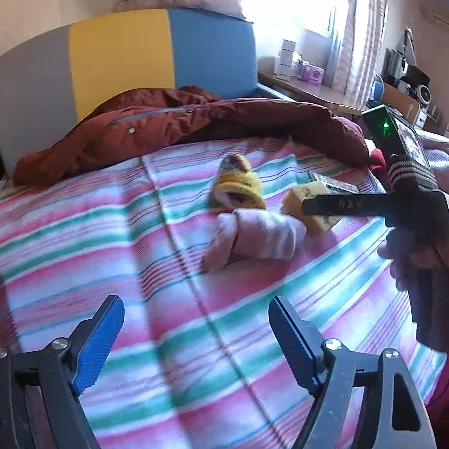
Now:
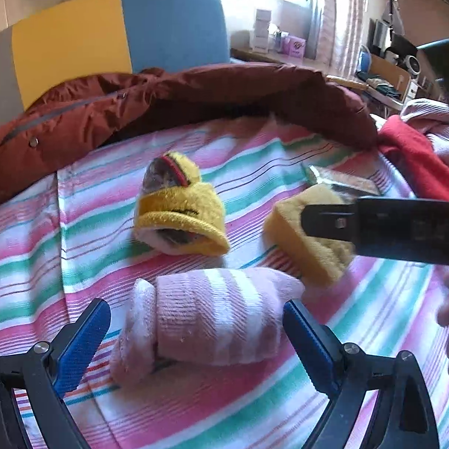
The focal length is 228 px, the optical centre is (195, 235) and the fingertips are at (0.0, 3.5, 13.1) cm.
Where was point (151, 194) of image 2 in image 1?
[226, 173]
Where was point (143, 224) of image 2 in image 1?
[222, 188]
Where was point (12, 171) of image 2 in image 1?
[110, 148]
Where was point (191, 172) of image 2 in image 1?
[247, 165]
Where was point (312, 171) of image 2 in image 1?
[314, 176]
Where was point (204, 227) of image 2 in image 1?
[254, 193]
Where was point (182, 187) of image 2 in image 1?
[243, 172]
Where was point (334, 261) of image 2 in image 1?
[323, 221]
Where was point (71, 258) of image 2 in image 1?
[168, 206]
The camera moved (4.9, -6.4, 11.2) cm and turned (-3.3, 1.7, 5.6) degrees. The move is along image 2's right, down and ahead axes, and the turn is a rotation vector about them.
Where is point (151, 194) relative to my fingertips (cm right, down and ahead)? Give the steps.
Same point in image 1: (226, 173)
Lens distortion: small
Corrected for the turn = (226, 173) rotated by (3.3, -1.7, -5.6) degrees = (213, 156)
Disparity in x = 213 - 151 = 62 px
Pixels from centre = 213 - 195 = 18 px
Depth = (focal length * move right - pixels from centre * move ahead) / disparity = (228 * 4.9 - 18 * 11.2) / 62 = (1117.2 - 201.6) / 62 = 915.6 / 62 = 14.8 cm
Right of the camera = (x - centre x) * depth / focal length = (151 - 195) * 14.8 / 228 = -2.9 cm
Down from the camera = (y - centre y) * depth / focal length = (194 - 235) * 14.8 / 228 = -2.7 cm
From the fingertips = (right, down, depth) - fingertips = (-2.9, -2.7, 14.8) - (0.0, 3.5, 13.1) = (-2.9, -6.2, 1.7) cm
Between the fingers? no
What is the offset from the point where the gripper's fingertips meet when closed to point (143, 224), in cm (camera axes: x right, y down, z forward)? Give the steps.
Same point in image 1: (222, 188)
Lens distortion: small
Corrected for the turn = (222, 188) rotated by (3.3, -1.7, -5.6) degrees = (210, 172)
Disparity in x = 210 - 143 = 67 px
Pixels from centre = 210 - 195 = 15 px
Depth = (focal length * move right - pixels from centre * move ahead) / disparity = (228 * 4.9 - 15 * 11.2) / 67 = (1117.2 - 168) / 67 = 949.2 / 67 = 14.2 cm
Right of the camera = (x - centre x) * depth / focal length = (143 - 195) * 14.2 / 228 = -3.2 cm
Down from the camera = (y - centre y) * depth / focal length = (224 - 235) * 14.2 / 228 = -0.7 cm
From the fingertips = (right, down, depth) - fingertips = (-3.2, -0.7, 14.2) - (0.0, 3.5, 13.1) = (-3.2, -4.2, 1.1) cm
Between the fingers? no
